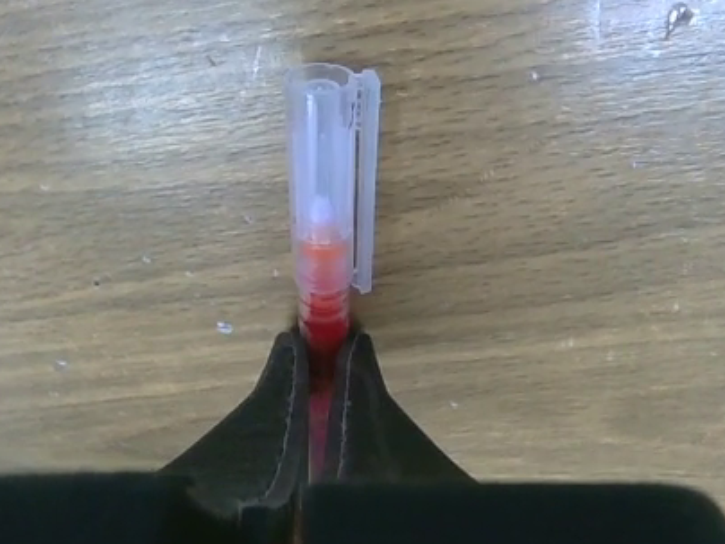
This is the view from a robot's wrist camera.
<question>Let me know the depth of the spot at (562, 122). Reply in plain English.</question>
<answer>That's 117 mm.</answer>
<question>closer to camera: the spot at (227, 372) or the spot at (262, 245)? Reply in plain English.</question>
<answer>The spot at (262, 245).</answer>
<question>Estimate how far from the lens the spot at (621, 336) is. Reply in plain English.</question>
<answer>It's roughly 145 mm from the lens.</answer>
<question>Which one's further back, the spot at (408, 225) or the spot at (349, 431)? Reply in plain English.</question>
<answer>The spot at (408, 225) is farther.</answer>
<question>How far is the spot at (462, 286) from me, looking through this camera? Reply in plain English.</question>
<answer>140 mm from the camera.</answer>
